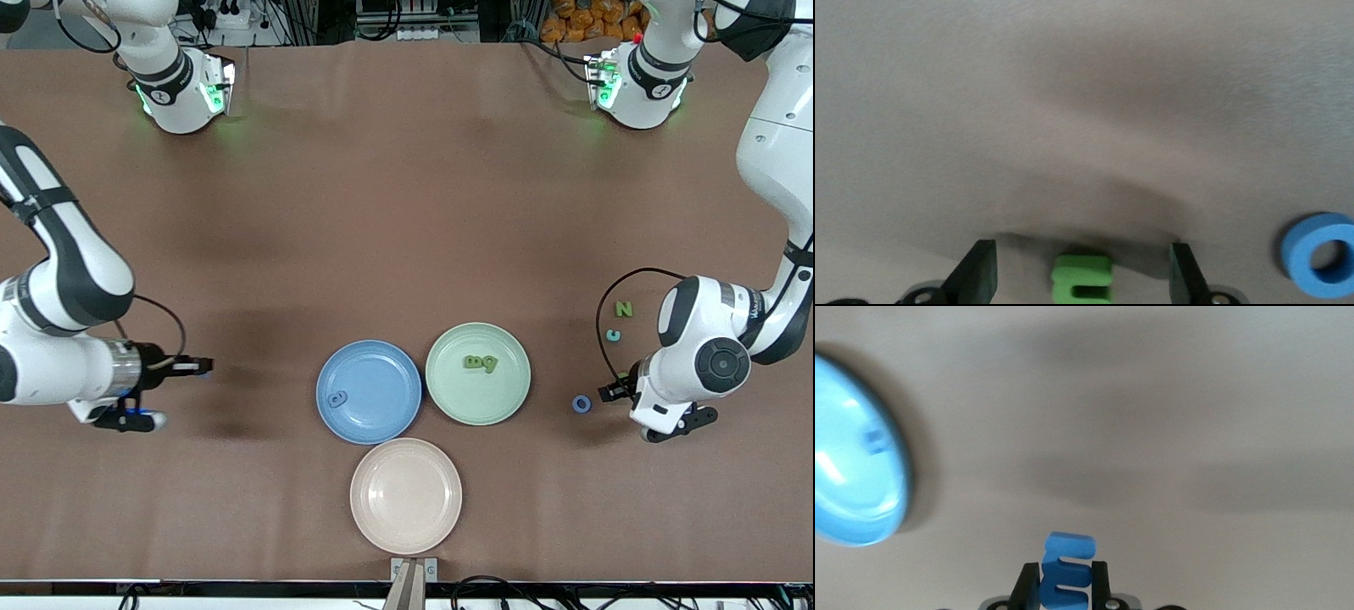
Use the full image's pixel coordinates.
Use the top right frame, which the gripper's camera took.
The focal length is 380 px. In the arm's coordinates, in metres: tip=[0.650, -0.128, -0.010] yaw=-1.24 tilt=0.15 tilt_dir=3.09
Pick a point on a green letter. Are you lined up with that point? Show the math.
Green letter: at (1082, 285)
Where the gripper would land: (1083, 267)
Offset right in the picture ≈ 0.002 m
Offset up in the picture ≈ 0.002 m
Picture right, in the arm's axes = (cos(yaw), sin(yaw)) = (cos(-1.24), sin(-1.24)) = (0.325, -0.946)
Picture up, in the arm's axes = (-sin(yaw), cos(yaw)) = (0.946, 0.325)
Move = offset right * picture right + offset up * picture up = 0.002 * (0.325, -0.946) + 0.002 * (0.946, 0.325) = (0.003, -0.001) m
Target = tip + move = (0.650, -0.128) + (0.003, -0.001) = (0.653, -0.129) m
Length of the move = sqrt(0.003^2 + (-0.001)^2) = 0.003 m
Lined up (within 0.02 m)? 0.003 < 0.02, so yes
